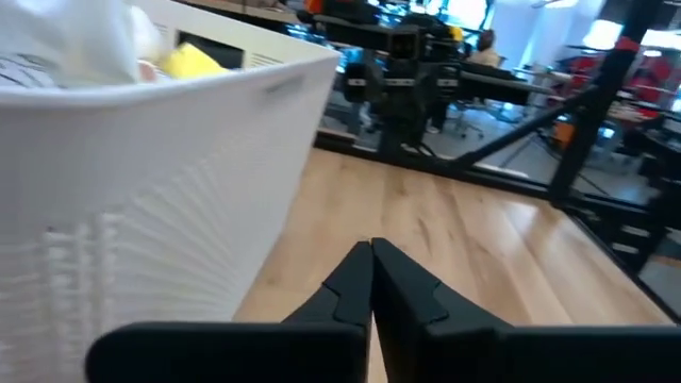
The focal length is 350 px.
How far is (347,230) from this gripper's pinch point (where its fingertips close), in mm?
333

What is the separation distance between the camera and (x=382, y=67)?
57.2 centimetres

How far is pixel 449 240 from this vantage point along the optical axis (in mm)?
471

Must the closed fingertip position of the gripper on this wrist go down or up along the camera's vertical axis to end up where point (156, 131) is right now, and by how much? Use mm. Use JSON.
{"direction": "up", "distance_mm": 34}

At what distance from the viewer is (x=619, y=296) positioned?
43.1 centimetres

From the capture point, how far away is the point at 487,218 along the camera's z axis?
1.855 ft

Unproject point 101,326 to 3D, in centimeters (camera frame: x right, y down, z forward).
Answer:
(-6.5, 3.5, 9.1)

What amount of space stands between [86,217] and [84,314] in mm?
28

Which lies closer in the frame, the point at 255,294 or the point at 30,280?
the point at 30,280

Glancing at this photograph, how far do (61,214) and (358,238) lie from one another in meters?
0.370

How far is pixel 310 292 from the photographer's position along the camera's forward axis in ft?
1.099

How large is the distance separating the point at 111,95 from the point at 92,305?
0.053 meters

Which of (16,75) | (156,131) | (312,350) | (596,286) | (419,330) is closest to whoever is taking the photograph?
(312,350)

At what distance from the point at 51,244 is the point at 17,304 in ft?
0.056

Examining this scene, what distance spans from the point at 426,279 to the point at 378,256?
0.053 ft

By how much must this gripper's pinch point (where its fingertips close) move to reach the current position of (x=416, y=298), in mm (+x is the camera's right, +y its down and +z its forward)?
(4, 1, -43)

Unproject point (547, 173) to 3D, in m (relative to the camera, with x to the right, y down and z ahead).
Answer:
(0.458, -0.048, 0.769)

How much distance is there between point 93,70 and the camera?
199 mm

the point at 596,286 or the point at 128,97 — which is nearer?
the point at 128,97

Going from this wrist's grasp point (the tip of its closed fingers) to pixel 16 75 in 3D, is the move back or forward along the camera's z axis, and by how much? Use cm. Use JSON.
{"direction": "forward", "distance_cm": 4.9}

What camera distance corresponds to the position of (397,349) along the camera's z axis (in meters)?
0.076

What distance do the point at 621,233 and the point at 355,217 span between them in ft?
2.135

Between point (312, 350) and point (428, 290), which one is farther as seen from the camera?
point (428, 290)

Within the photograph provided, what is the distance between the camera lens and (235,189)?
164 mm

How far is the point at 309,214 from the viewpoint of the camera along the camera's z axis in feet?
1.507

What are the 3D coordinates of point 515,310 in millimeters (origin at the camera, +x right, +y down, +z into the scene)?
(184, 123, 366)

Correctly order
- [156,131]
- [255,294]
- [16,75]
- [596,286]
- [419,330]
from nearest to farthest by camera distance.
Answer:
[419,330]
[156,131]
[16,75]
[255,294]
[596,286]
